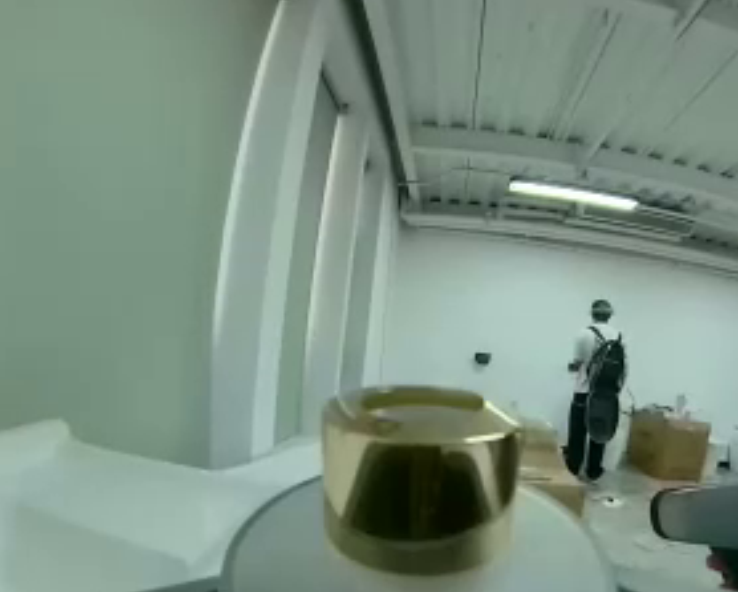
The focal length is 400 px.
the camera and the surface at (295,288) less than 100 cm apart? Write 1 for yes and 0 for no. 0
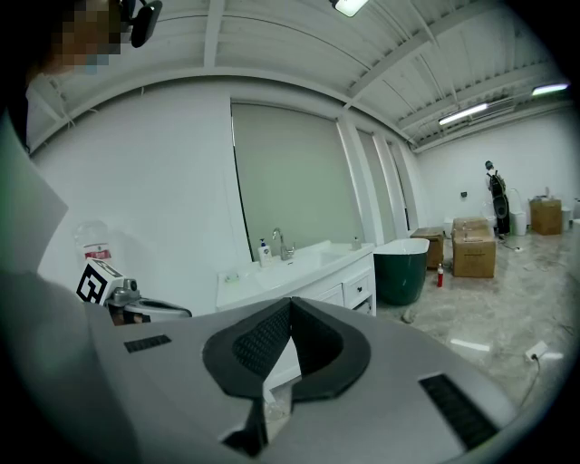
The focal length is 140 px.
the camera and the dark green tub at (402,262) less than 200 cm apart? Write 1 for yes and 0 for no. 1
